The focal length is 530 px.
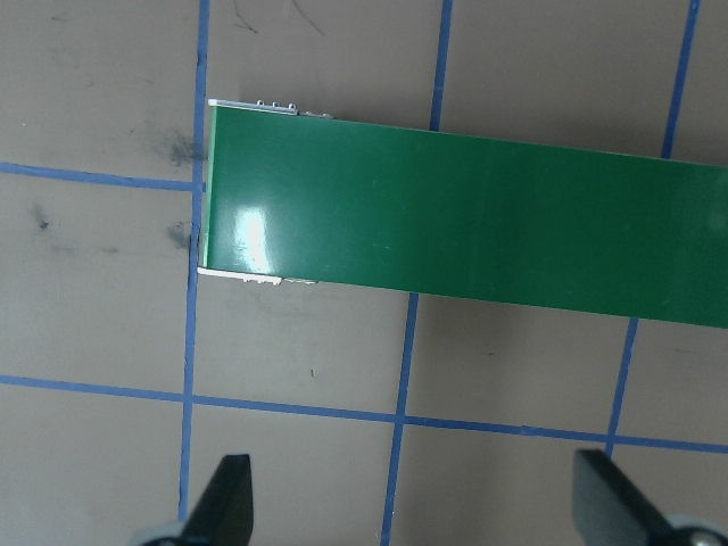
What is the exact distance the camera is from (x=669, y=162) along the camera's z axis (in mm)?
484

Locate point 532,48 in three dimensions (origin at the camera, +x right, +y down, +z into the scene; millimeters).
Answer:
(164, -224, 531)

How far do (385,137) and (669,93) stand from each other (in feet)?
1.00

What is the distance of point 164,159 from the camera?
552 millimetres

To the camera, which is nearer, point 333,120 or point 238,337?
point 333,120

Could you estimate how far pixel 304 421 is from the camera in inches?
23.54

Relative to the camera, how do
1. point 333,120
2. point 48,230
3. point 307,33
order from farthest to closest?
point 48,230
point 307,33
point 333,120

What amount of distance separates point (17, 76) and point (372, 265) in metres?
0.42

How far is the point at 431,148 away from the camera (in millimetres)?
480

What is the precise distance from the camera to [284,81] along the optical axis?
53.9cm

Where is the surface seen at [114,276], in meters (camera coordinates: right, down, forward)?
(-0.279, 0.008, 0.573)

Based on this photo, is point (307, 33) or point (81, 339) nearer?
point (307, 33)

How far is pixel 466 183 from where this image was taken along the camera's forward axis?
0.48 m

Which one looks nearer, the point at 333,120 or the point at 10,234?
the point at 333,120

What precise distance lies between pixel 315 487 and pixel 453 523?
0.17 metres

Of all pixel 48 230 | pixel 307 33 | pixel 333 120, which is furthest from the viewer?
pixel 48 230

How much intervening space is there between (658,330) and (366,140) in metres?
0.38

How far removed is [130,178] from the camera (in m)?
0.56

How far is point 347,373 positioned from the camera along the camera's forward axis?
0.59m

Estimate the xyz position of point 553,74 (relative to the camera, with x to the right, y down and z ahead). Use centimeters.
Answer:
(18.6, -19.9, 53.5)

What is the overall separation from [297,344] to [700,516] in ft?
1.68

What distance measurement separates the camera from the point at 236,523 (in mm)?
127

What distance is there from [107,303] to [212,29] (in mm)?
312
